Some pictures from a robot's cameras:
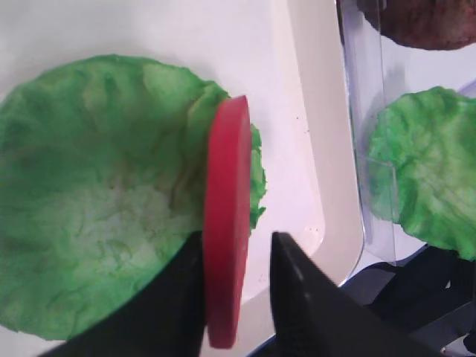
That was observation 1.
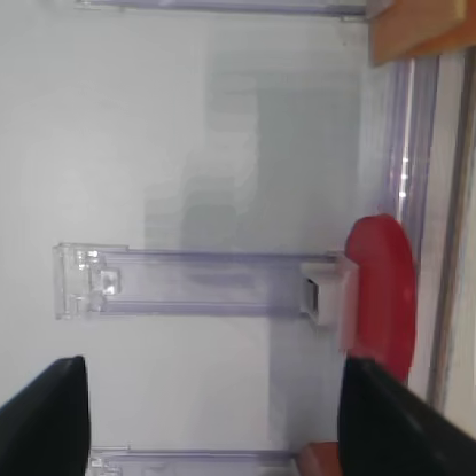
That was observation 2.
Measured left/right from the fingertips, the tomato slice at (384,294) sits 0.071 m to the right.
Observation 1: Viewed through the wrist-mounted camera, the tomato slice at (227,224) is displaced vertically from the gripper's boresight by 0.023 m up.
